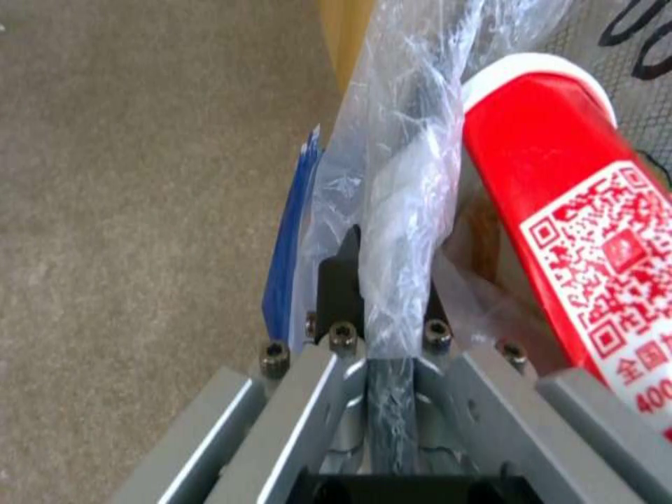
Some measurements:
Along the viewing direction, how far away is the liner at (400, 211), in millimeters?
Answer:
~105 mm.
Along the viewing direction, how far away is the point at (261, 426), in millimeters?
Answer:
~73 mm.
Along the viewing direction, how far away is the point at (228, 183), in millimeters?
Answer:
~470 mm.
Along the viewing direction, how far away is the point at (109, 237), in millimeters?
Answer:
~424 mm.
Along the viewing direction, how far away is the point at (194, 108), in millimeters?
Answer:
~504 mm.
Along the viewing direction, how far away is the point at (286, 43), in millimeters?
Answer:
~569 mm.
